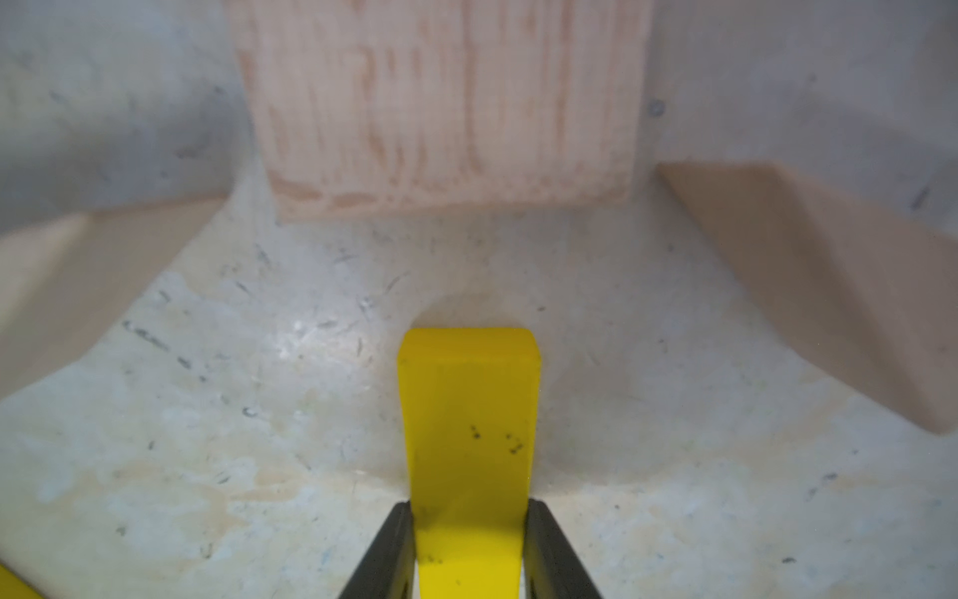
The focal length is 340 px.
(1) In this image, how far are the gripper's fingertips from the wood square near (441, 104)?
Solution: The fingertips are 3.6 inches from the wood square near (441, 104).
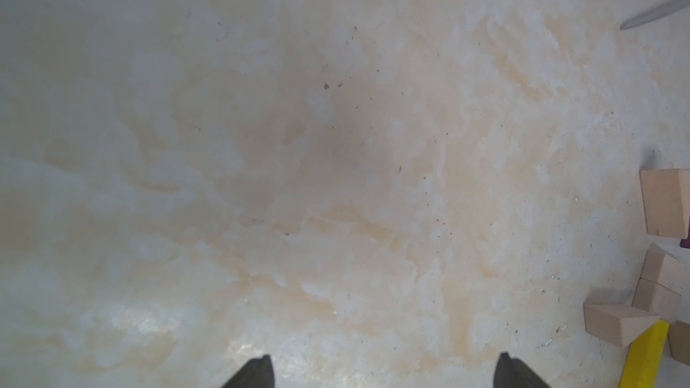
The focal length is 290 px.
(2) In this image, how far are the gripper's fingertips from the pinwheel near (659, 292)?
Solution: The fingertips are 13.0 inches from the pinwheel near (659, 292).
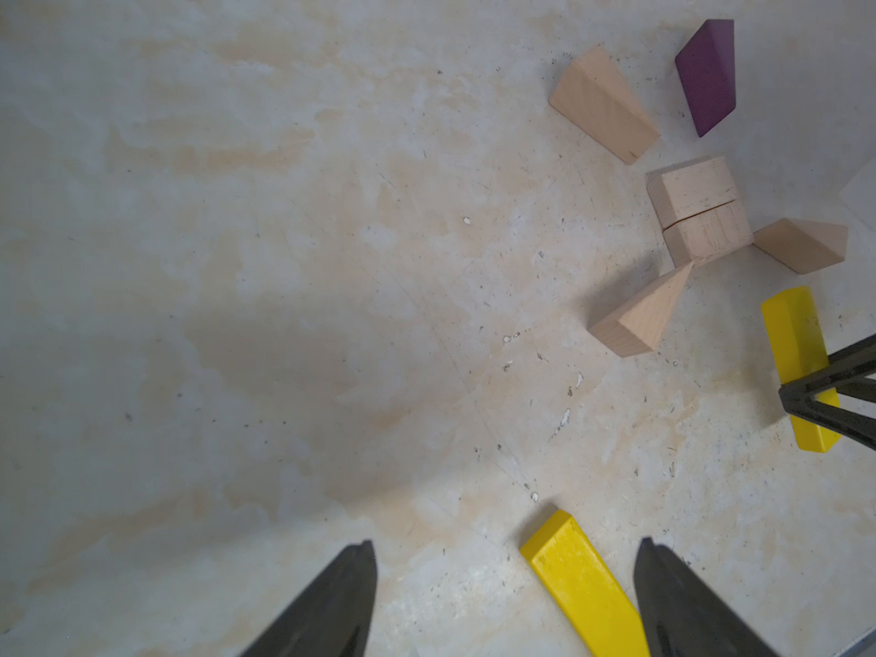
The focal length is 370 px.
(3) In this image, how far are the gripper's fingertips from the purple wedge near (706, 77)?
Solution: The fingertips are 11.7 inches from the purple wedge near (706, 77).
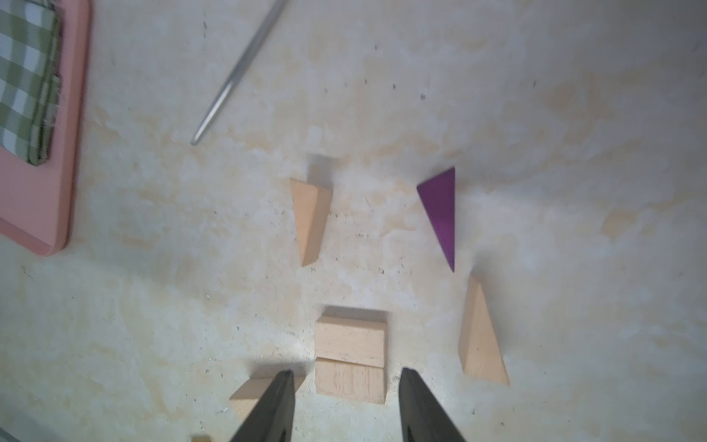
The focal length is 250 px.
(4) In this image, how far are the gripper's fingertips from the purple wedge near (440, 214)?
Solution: The fingertips are 4.1 inches from the purple wedge near (440, 214).
